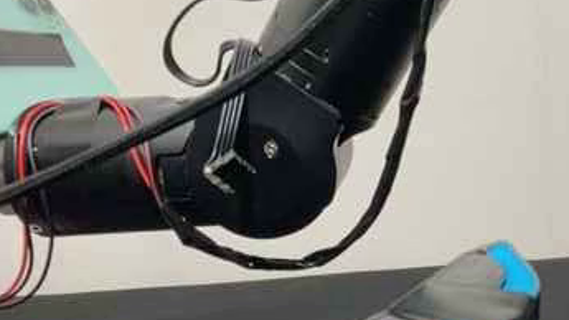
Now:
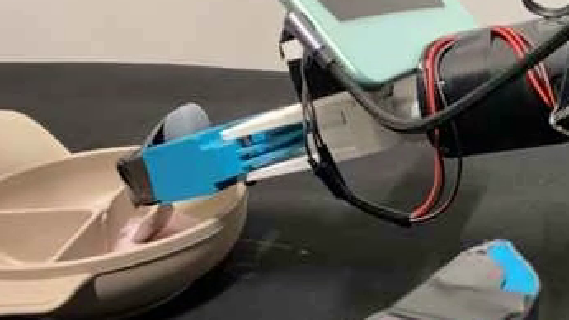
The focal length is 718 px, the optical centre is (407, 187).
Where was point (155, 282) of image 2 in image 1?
out of view
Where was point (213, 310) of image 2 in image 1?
out of view
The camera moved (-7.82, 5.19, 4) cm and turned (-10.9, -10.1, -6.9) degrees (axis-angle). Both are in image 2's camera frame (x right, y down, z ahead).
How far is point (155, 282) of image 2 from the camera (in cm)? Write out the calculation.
In image 1: out of view, so can't triangulate
Estimated depth ~ 38.7 cm
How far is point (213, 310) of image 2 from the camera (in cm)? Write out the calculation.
In image 1: out of view, so can't triangulate
Estimated depth ~ 41.4 cm
